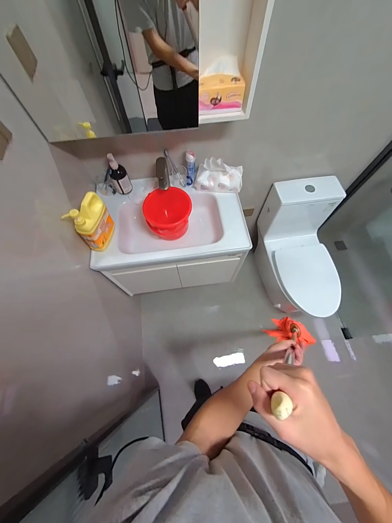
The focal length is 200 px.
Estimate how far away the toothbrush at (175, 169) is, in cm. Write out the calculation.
Opposite edges: (163, 151), (184, 187)
Physical size across the line of sight ≈ 19.9 cm
Size in the image = sqrt((184 - 163)^2 + (187 - 151)^2) = 42 px
Depth = focal length * physical size / size in the image = 200 * 19.9 / 42 = 94.8 cm
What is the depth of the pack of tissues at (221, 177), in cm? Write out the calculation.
Opposite edges: (196, 175), (242, 175)
Physical size across the line of sight ≈ 21.4 cm
Size in the image = 242 - 196 = 46 px
Depth = focal length * physical size / size in the image = 200 * 21.4 / 46 = 93.0 cm
